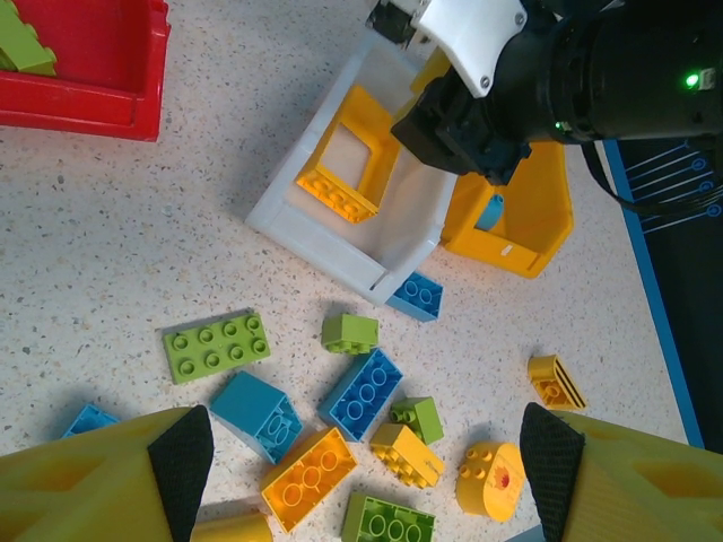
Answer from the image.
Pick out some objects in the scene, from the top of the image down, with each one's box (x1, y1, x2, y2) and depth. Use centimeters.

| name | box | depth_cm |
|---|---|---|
| red plastic bin | [0, 0, 171, 141] | 30.3 |
| white plastic bin | [246, 32, 456, 305] | 37.3 |
| orange plastic bin | [442, 142, 574, 278] | 45.9 |
| blue toy block | [476, 194, 505, 231] | 44.8 |
| blue toy block | [386, 272, 443, 322] | 36.9 |
| green toy block | [163, 313, 270, 384] | 27.7 |
| green toy block | [322, 314, 378, 355] | 31.3 |
| blue toy block | [319, 349, 402, 442] | 31.7 |
| blue toy block | [210, 371, 303, 464] | 26.4 |
| green toy block | [390, 397, 444, 445] | 33.0 |
| orange toy block | [261, 428, 357, 533] | 28.8 |

